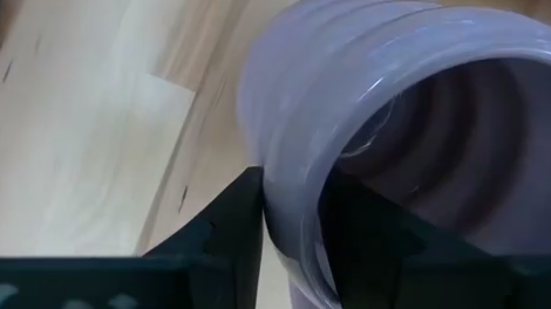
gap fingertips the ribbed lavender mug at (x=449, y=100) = 2.5 inches.
